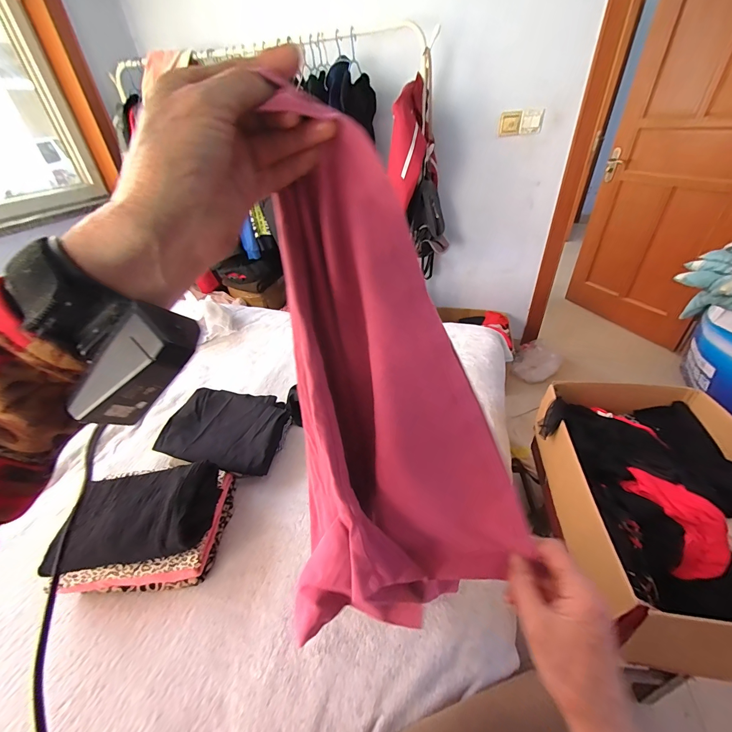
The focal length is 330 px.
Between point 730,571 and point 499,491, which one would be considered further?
point 730,571

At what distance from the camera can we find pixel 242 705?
0.461m

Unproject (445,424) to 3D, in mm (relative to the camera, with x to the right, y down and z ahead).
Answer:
(69, 51, 290)

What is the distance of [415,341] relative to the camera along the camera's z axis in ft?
0.875

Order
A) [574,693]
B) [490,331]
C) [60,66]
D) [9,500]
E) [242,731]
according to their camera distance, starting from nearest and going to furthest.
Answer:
[9,500] → [574,693] → [242,731] → [490,331] → [60,66]

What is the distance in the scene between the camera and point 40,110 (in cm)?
123.9

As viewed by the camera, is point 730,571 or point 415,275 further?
point 730,571

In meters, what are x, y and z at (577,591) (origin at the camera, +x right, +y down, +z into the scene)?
(0.167, 0.178, 0.261)

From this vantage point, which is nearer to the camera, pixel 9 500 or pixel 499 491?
pixel 9 500

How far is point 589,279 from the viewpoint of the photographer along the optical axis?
2.064 metres

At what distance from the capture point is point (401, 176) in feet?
3.791

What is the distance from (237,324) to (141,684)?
37.16 inches

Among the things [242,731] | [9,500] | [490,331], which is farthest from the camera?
[490,331]

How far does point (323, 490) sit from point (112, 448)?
0.766m

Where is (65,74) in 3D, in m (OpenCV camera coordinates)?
(-1.167, -1.129, 1.284)

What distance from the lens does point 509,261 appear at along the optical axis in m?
1.647

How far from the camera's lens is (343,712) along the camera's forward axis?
45.4cm

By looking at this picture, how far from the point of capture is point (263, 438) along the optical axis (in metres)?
0.726

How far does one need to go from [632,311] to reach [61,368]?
7.977 feet

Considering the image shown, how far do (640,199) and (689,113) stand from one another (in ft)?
1.185

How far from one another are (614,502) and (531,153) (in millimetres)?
1405

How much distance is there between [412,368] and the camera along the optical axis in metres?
0.273

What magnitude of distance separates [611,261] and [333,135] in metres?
2.304
